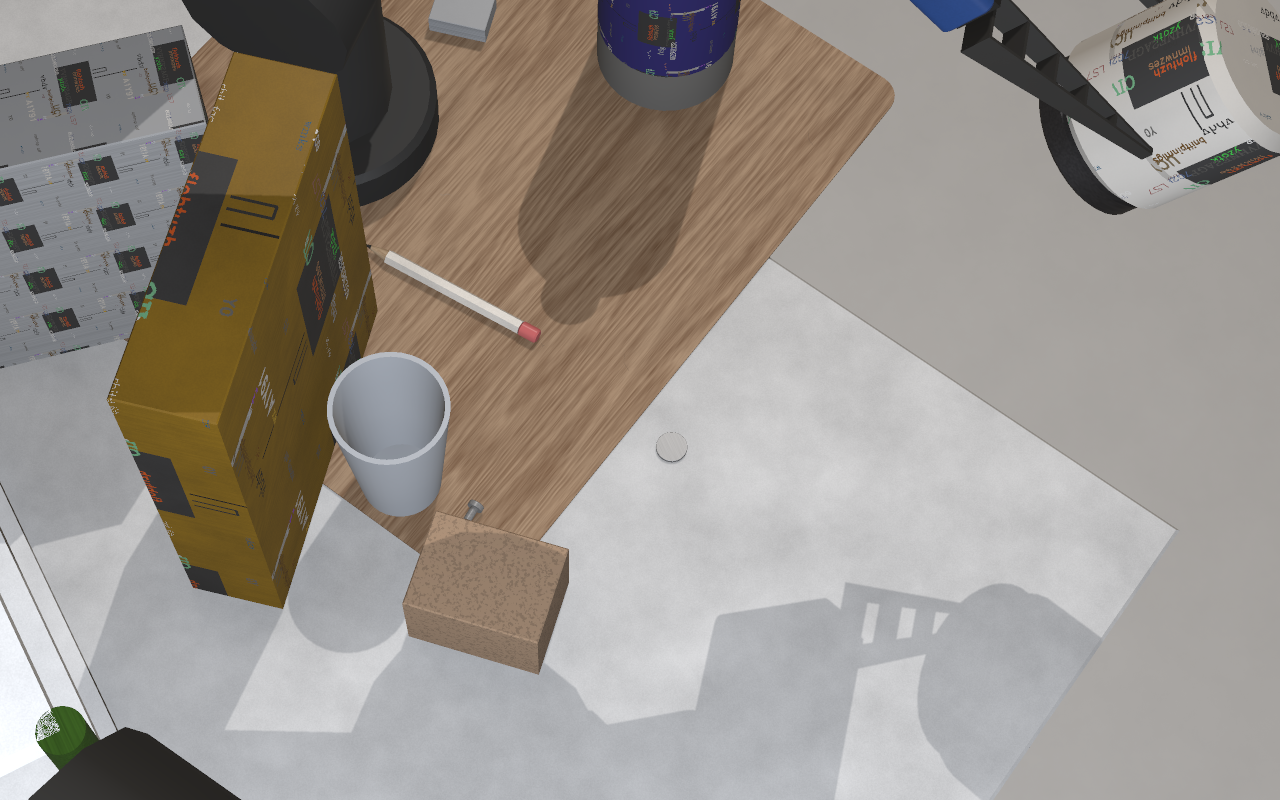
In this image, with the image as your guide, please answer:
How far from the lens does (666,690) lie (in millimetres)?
1284

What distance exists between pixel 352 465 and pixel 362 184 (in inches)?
8.18

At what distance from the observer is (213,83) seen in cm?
143.4

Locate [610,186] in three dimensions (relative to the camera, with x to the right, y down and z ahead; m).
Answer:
(-0.018, -0.133, 1.413)

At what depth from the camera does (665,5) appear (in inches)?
52.28

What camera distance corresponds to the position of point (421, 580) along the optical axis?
4.076 ft

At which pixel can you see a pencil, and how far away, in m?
(458, 294), 1.370 m

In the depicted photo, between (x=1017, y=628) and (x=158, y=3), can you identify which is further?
(x=158, y=3)

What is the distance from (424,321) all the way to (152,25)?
10.90 inches

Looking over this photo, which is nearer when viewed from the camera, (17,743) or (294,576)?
(17,743)

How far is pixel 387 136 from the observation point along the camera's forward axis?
1.382 metres

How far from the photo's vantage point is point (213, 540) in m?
1.209

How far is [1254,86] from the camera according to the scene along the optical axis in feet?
3.410

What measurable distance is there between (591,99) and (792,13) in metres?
0.963

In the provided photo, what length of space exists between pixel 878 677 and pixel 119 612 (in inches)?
17.11

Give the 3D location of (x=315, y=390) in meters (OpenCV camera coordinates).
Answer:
(-0.179, -0.005, 1.247)

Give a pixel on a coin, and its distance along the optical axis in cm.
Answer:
[671,447], 134.2 cm

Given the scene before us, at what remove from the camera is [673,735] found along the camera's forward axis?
50.15 inches
